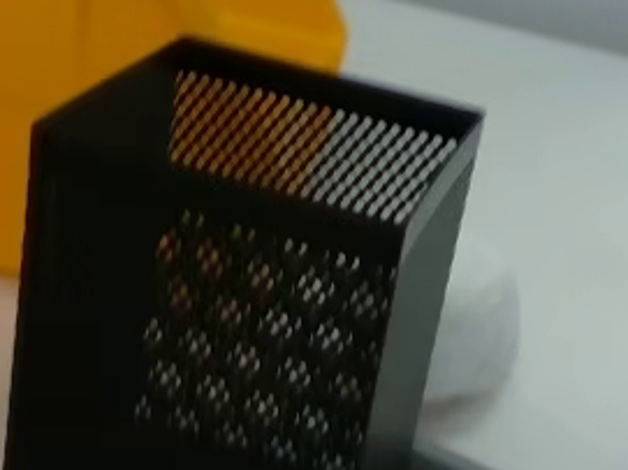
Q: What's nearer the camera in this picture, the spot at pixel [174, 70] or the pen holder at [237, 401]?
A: the pen holder at [237, 401]
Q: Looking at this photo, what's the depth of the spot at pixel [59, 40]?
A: roughly 39.2 centimeters
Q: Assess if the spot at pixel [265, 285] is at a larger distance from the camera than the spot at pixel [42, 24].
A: no
